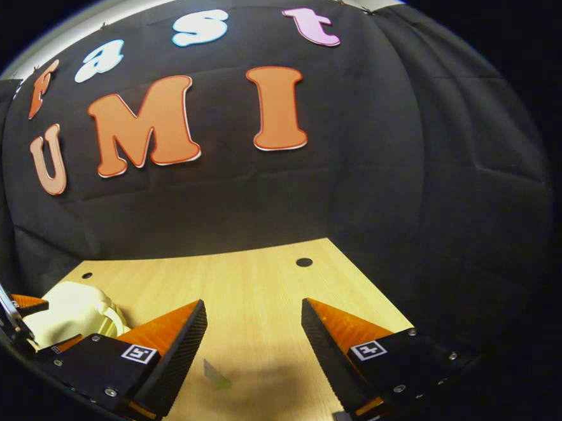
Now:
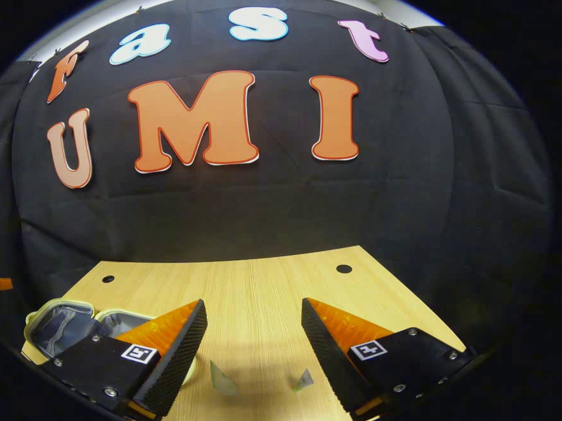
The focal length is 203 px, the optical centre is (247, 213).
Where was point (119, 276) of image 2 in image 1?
[97, 273]
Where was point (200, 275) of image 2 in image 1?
[166, 271]
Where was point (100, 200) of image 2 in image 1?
[76, 203]
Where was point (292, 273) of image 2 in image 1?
[250, 267]
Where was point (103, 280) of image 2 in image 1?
[83, 276]
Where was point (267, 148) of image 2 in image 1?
[210, 144]
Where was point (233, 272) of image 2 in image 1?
[193, 266]
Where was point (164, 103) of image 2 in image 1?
[116, 114]
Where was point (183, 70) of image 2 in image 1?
[132, 82]
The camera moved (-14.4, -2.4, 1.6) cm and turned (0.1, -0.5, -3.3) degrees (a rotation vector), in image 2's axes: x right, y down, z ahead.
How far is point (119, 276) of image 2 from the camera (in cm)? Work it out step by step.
Same point in image 1: (97, 273)
Lens distortion: too large to triangulate
Depth ~ 59.6 cm
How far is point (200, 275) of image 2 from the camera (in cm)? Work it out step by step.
Same point in image 1: (166, 271)
Lens distortion: too large to triangulate
Depth ~ 62.7 cm
